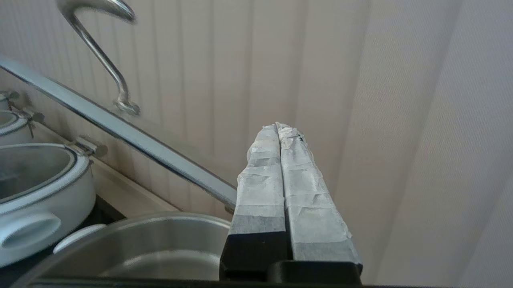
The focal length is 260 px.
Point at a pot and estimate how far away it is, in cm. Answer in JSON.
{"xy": [47, 189], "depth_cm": 48.6}
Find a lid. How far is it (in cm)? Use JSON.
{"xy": [34, 165], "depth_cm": 64.1}
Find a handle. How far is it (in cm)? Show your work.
Position in the image: (33, 228)
Edges: (25, 217), (34, 244)
Size in the image = sqrt((34 - 25)**2 + (244 - 217)**2) = 28 px
True size ~ 5.1 cm
Distance = focal length * true size / size in the image = 260 * 5.1 / 28 = 47.4 cm
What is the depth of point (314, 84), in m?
0.310
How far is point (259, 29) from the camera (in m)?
0.333
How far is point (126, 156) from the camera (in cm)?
68.2
